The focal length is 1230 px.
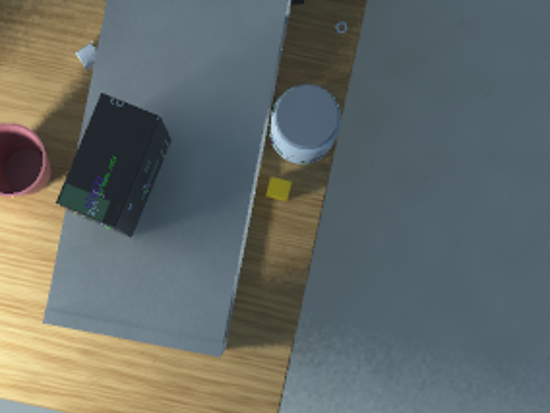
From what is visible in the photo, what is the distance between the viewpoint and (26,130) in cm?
137.7

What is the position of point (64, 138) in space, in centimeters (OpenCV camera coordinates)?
(-25.3, -8.2, 148.4)

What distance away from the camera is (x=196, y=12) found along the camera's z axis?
1231 millimetres

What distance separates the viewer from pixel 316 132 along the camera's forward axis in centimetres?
136.1

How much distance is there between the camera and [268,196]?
4.864 ft

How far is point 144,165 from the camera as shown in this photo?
109.0 cm

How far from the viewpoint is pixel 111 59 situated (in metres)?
1.226

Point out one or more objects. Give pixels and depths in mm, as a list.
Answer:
- cup (10, 161): 1477 mm
- box (115, 165): 1064 mm

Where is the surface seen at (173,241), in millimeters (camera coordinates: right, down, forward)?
(-100, 34, 1212)

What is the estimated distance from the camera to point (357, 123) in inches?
88.72

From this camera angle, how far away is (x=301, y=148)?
1.365 meters
